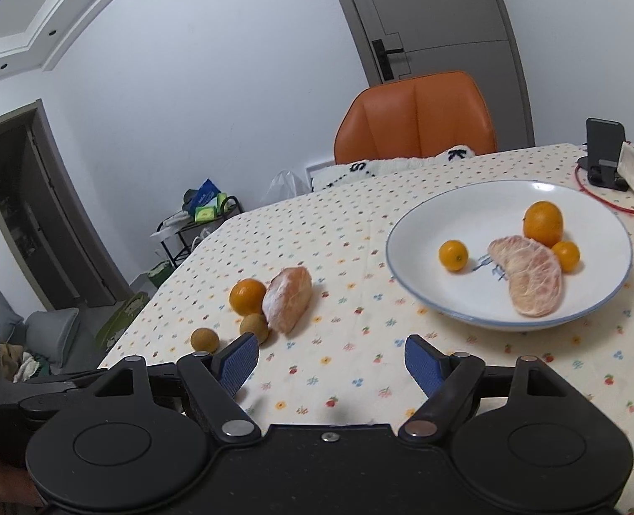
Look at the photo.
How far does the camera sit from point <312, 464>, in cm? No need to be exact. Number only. 5
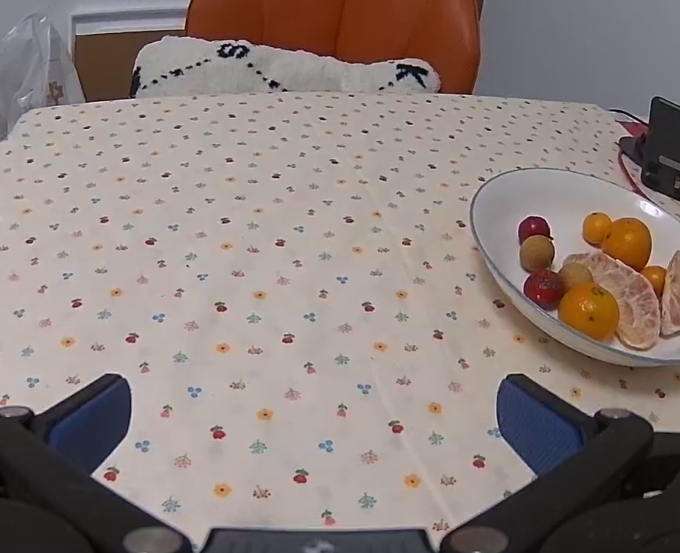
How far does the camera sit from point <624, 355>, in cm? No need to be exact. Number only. 28
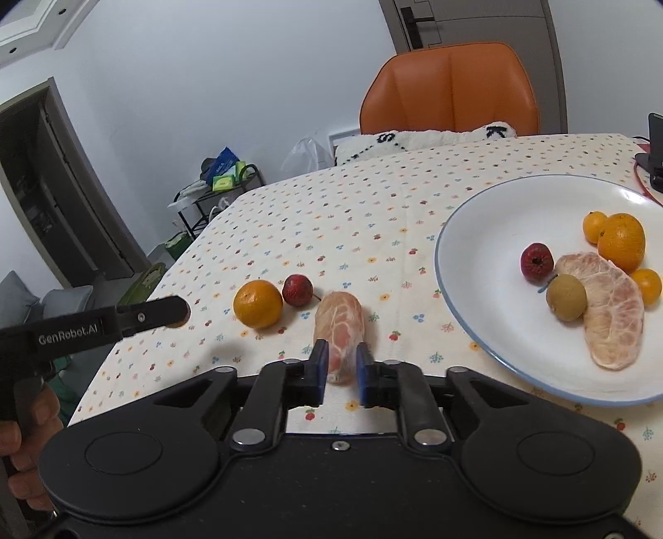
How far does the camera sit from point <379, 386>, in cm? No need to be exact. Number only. 10
